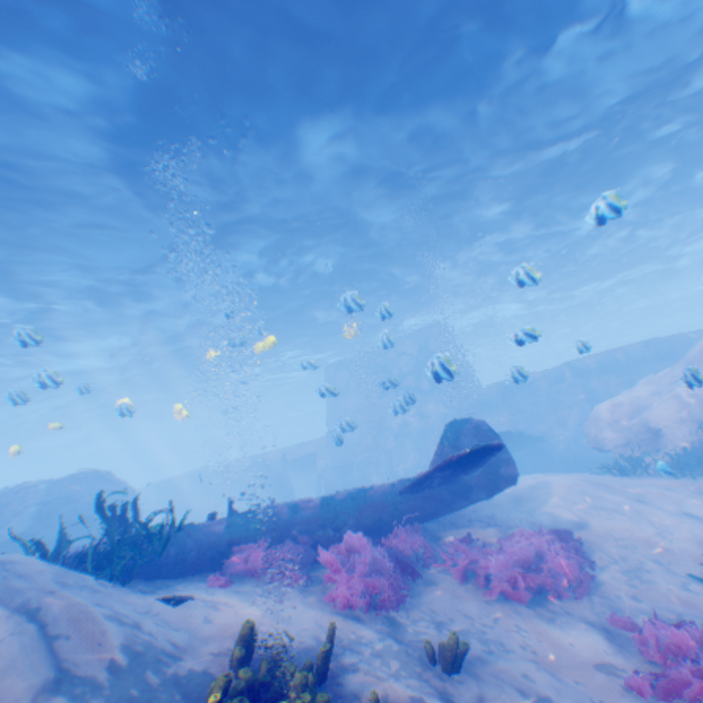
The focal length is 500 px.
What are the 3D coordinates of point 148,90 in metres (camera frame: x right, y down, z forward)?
(-4.38, -5.66, 11.75)

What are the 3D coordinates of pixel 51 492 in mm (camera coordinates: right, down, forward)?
(-11021, 5291, 19111)

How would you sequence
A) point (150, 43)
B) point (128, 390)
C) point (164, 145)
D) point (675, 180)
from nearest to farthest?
point (150, 43), point (164, 145), point (675, 180), point (128, 390)

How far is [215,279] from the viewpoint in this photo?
22.3 metres

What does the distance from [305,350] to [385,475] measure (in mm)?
14222

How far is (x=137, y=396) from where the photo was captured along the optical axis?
41933 millimetres

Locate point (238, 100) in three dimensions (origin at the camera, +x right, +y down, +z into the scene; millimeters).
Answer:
(-2601, -5872, 12488)

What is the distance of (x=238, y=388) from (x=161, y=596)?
136ft

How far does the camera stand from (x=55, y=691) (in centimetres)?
455

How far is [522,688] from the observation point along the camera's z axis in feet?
20.0

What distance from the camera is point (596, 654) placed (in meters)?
7.05

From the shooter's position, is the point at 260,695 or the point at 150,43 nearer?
the point at 260,695

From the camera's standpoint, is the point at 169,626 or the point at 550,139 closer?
the point at 169,626

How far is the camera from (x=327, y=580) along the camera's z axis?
8255 mm

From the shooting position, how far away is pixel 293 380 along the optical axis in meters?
49.3

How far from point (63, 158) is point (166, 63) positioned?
414 cm

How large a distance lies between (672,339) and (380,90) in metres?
19.9

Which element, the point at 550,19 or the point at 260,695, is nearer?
the point at 260,695

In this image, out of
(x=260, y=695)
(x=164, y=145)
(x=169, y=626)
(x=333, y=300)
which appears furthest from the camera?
(x=333, y=300)

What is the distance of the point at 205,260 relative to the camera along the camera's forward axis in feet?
66.9

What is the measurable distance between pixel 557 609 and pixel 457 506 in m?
2.72

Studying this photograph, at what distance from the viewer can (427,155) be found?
16163mm

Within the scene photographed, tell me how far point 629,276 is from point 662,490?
91.3 ft
